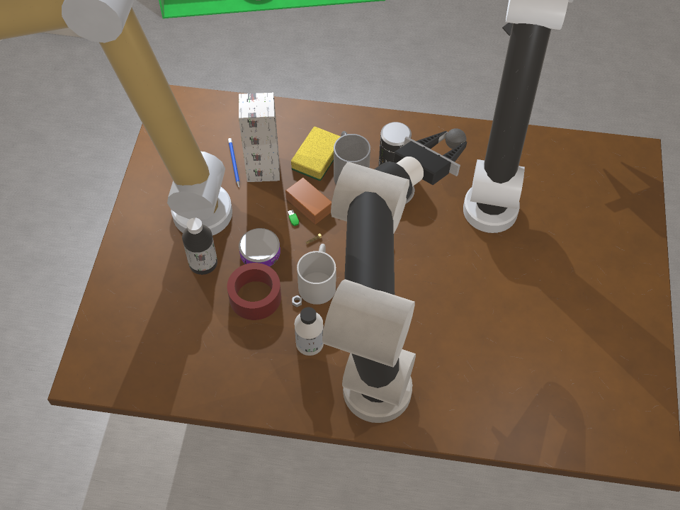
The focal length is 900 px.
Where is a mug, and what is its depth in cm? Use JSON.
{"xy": [316, 273], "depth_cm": 186.5}
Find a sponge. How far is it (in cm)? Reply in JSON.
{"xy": [315, 154], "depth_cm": 200.0}
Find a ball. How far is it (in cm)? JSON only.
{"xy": [455, 137], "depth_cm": 168.7}
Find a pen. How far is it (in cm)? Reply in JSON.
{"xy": [234, 161], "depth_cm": 201.8}
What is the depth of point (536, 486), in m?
2.266
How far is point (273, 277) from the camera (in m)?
1.808
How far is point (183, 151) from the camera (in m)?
1.729
